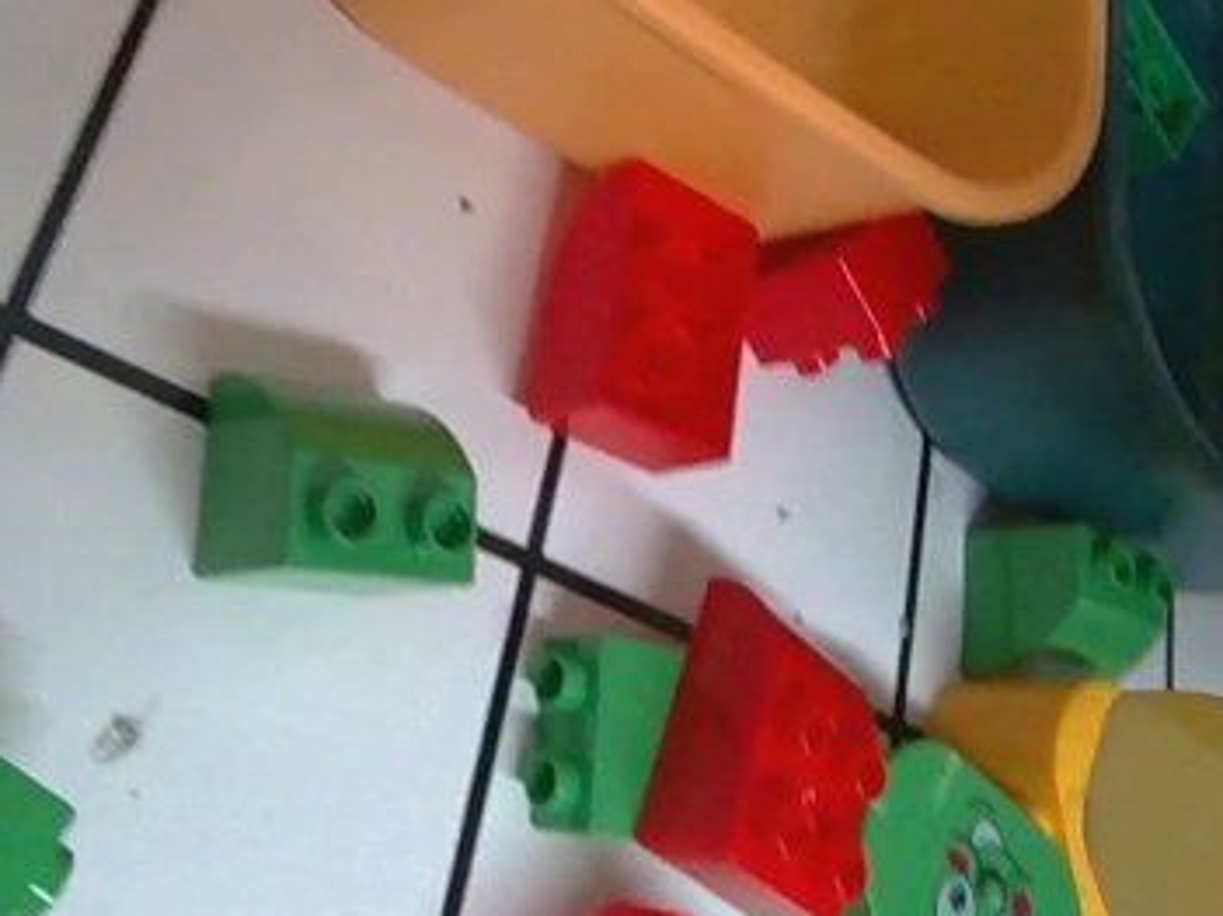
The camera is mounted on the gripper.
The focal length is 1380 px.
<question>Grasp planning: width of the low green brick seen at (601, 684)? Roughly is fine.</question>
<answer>Approx. 0.02 meters</answer>
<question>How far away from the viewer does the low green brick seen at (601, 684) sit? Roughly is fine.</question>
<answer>Approx. 0.22 meters</answer>
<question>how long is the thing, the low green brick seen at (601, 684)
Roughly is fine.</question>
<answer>Approx. 0.03 meters</answer>
